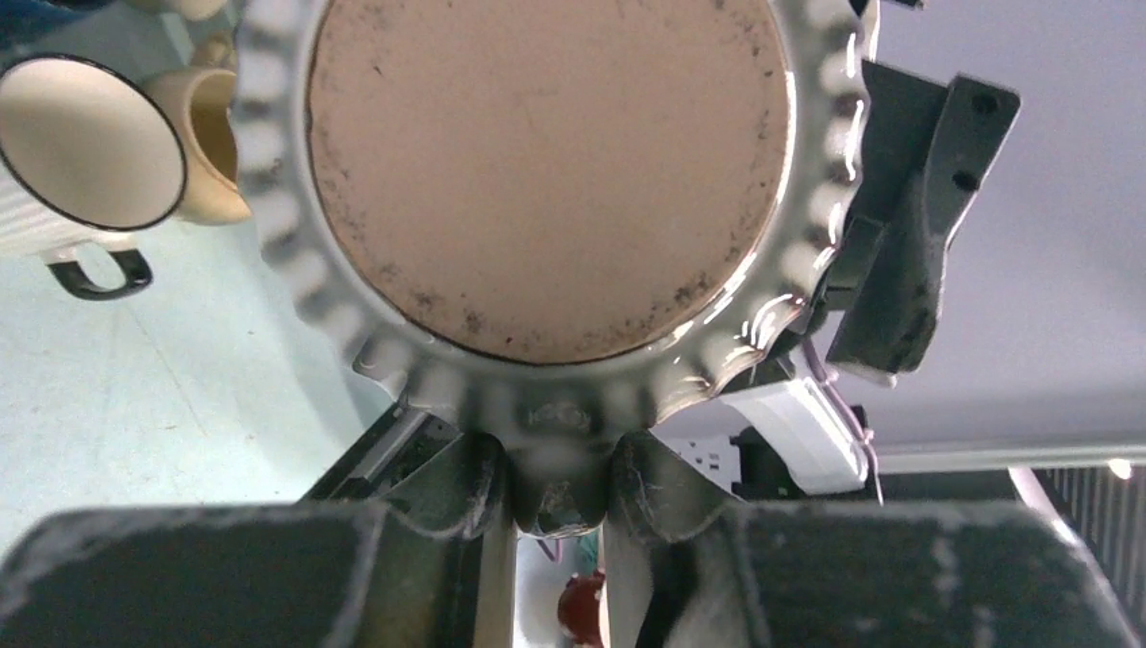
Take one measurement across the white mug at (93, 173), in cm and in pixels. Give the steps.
Actual size ≈ 12.7 cm
Opposite edges: (93, 62), (93, 300)
Apparent size = 300 − 62 = 238 px
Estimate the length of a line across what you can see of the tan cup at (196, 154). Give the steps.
Actual size ≈ 9.7 cm
Opposite edges: (187, 69), (204, 225)
Apparent size = √((204 − 187)² + (225 − 69)²) = 157 px
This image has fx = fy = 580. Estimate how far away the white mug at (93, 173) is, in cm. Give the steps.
Distance = focal length × actual size / apparent size = 580 × 12.7 / 238 = 30.9 cm
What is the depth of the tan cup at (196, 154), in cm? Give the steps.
Distance = focal length × actual size / apparent size = 580 × 9.7 / 157 = 35.8 cm
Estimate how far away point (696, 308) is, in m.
0.097
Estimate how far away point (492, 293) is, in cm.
9.5
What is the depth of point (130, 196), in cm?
31.5
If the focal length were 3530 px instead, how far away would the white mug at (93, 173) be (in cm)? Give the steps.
Distance = focal length × actual size / apparent size = 3530 × 12.7 / 238 = 188.4 cm
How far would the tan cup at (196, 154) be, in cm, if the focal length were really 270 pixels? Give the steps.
Distance = focal length × actual size / apparent size = 270 × 9.7 / 157 = 16.7 cm
